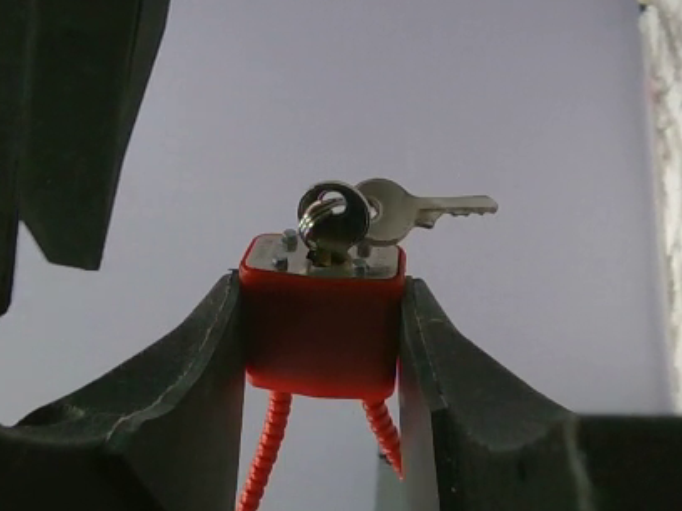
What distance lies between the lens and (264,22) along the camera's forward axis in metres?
0.782

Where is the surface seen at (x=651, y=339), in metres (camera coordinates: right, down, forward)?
(0.353, 0.096, 0.741)

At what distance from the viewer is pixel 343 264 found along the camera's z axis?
0.443 ft

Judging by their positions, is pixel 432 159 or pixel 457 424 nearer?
pixel 457 424

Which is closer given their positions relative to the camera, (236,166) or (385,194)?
(385,194)

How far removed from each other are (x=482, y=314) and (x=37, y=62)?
62.4 centimetres

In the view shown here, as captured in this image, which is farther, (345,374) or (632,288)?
(632,288)

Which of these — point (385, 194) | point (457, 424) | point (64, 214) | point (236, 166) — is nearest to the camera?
point (457, 424)

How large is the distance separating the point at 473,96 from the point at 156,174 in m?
0.387

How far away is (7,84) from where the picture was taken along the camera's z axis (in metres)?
0.109

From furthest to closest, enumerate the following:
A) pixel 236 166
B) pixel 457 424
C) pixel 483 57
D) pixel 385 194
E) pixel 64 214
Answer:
pixel 483 57 > pixel 236 166 > pixel 64 214 > pixel 385 194 > pixel 457 424

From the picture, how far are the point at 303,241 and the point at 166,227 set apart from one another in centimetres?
60.1

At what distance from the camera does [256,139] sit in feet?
2.440

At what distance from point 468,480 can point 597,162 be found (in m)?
0.800

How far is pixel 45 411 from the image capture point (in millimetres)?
78

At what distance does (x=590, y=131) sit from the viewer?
2.615 ft

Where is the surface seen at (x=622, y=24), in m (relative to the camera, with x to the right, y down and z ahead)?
(0.376, -0.308, 0.841)

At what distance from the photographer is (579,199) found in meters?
0.773

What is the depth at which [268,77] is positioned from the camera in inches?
30.07

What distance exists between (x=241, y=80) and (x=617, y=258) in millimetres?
488

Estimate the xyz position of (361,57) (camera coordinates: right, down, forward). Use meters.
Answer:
(0.026, -0.242, 0.784)

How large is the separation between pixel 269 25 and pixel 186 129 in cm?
16.8

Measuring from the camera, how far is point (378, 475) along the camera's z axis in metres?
0.661
